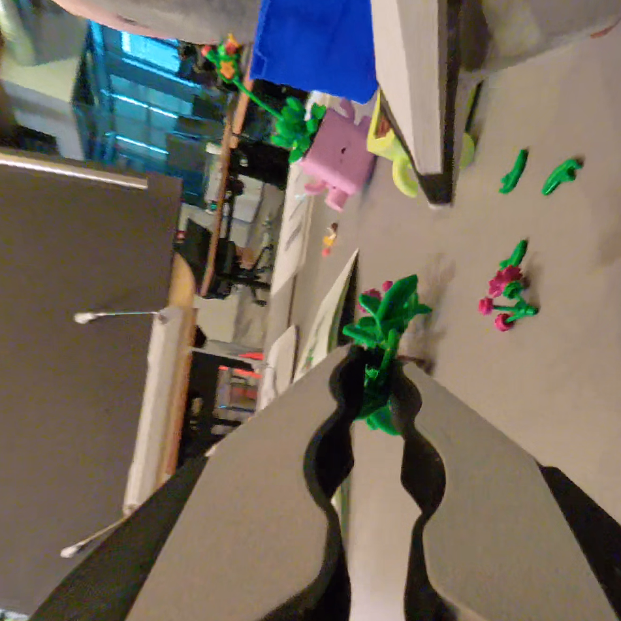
Input: Say which is nearer to the lens: pixel (275, 477) or pixel (41, 204).
(1) pixel (275, 477)
(2) pixel (41, 204)
Output: 1
Input: For this photo, is pixel (189, 68) or pixel (460, 66) closer to the camera?
(1) pixel (460, 66)
(2) pixel (189, 68)
Output: 1
Input: Find the distance between pixel (182, 542) and the camera.
(1) 13 cm
(2) 21 cm
(3) 8 cm
(4) 35 cm
Output: 3
Input: Pixel (445, 319) is how far from the camera?
(1) 121 cm
(2) 57 cm
(3) 13 cm
(4) 27 cm
Output: 4
Input: Estimate the true distance between pixel (41, 204) and pixel (577, 176).
(1) 54 cm
(2) 155 cm
(3) 92 cm
(4) 262 cm
Output: 1
Input: Where along the depth axis is pixel (577, 176), counting from the camera?
(1) 41 cm
(2) 19 cm
(3) 9 cm
Output: 2
Input: Between pixel (445, 319) and pixel (189, 68), how far is it?
(1) 536 cm
(2) 272 cm
(3) 138 cm
Output: 2
